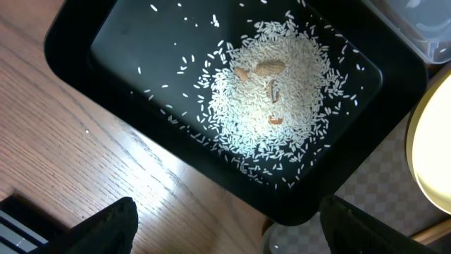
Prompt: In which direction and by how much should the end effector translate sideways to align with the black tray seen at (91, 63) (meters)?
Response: left: 0.127

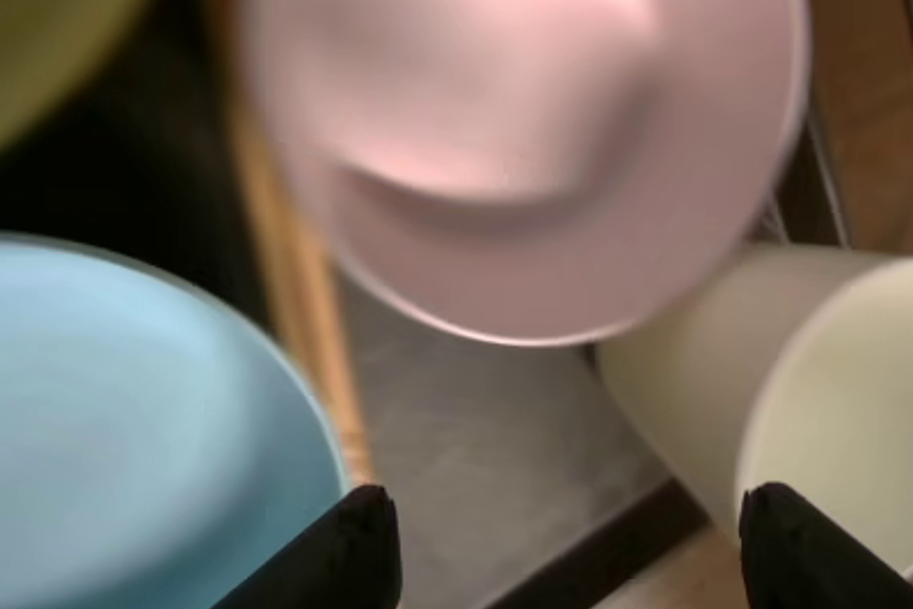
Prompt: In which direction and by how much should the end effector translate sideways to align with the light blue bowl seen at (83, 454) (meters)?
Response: left: 0.108

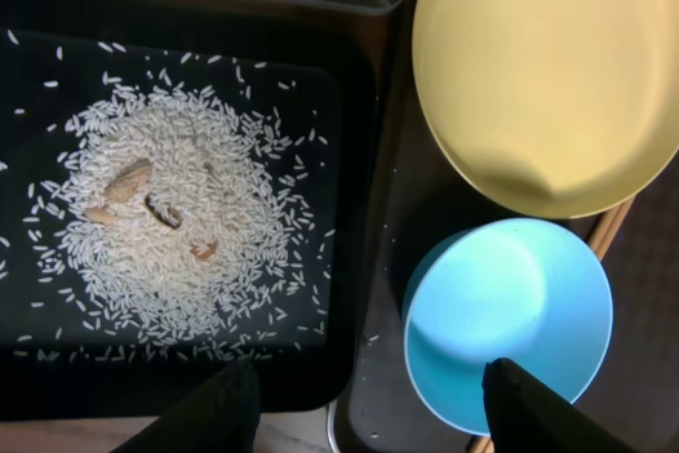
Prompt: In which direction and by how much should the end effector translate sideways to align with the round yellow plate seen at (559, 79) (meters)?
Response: right: 0.116

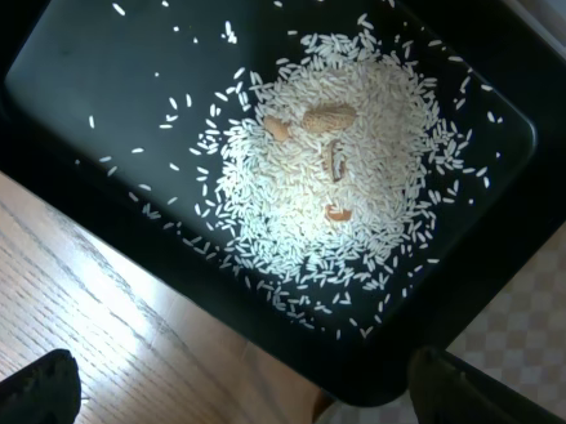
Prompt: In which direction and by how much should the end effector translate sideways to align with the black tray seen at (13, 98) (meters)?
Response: left: 0.118

